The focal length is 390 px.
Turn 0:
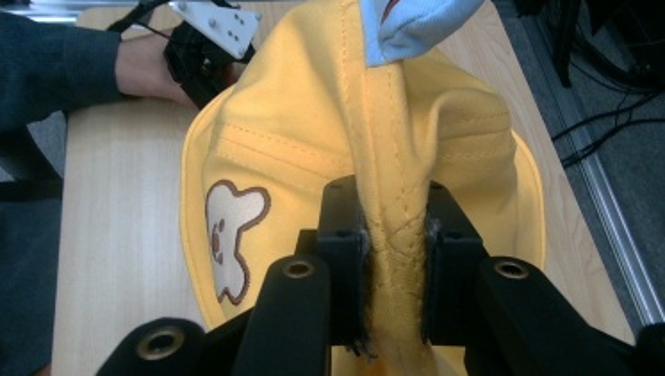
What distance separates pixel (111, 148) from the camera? Approximately 45 cm
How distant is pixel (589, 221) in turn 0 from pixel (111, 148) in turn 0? Approximately 131 cm
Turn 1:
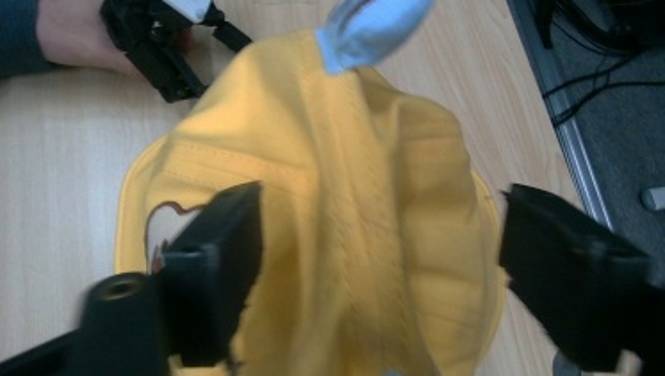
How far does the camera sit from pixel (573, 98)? Approximately 131 cm
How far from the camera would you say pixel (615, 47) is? Approximately 141 cm
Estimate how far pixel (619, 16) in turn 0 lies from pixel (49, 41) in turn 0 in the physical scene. Approximately 161 cm
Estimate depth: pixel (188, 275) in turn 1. Approximately 7 cm
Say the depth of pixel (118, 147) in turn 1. Approximately 38 cm
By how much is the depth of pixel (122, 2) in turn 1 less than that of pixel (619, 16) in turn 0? 98 cm
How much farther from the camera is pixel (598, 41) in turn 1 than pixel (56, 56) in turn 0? 101 cm
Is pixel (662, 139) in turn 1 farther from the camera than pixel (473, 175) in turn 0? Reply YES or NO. YES
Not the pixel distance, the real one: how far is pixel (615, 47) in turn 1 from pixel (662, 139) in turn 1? Approximately 38 cm
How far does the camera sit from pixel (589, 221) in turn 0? Approximately 119 cm
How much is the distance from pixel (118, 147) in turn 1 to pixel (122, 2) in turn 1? Approximately 13 cm
